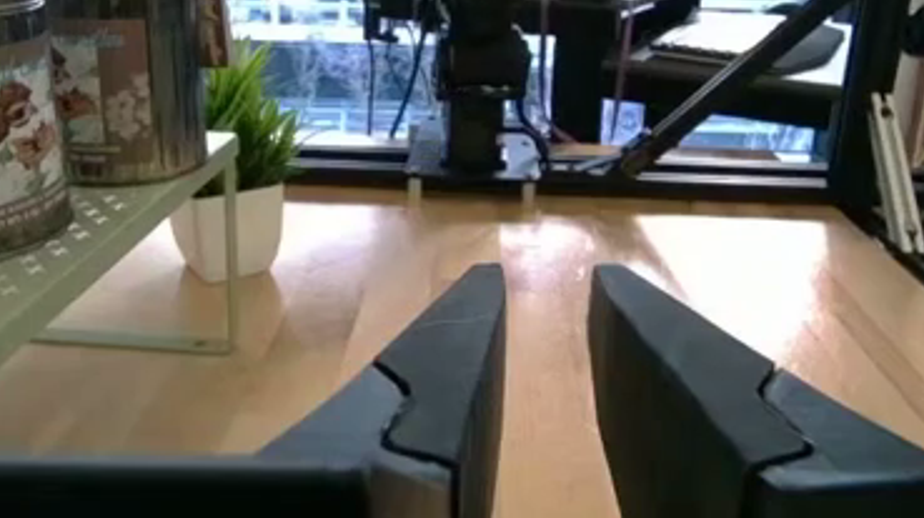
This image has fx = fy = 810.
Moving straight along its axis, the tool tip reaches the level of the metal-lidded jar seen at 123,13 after 0.260 m.
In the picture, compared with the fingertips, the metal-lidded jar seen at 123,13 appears higher.
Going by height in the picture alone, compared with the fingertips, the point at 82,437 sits lower.
